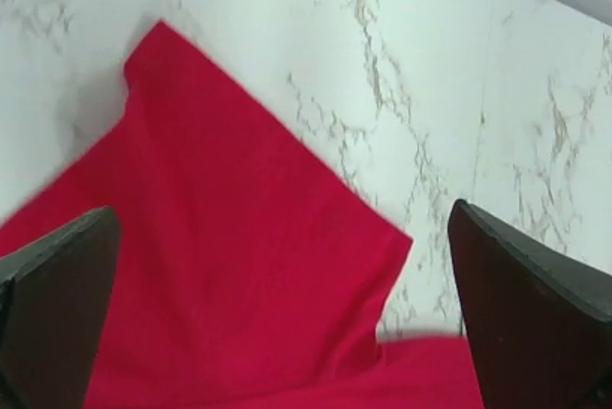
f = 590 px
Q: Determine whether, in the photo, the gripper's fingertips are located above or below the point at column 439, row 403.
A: above
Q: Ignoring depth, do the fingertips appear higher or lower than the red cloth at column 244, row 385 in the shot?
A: higher
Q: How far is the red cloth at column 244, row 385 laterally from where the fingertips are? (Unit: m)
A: left by 0.018 meters
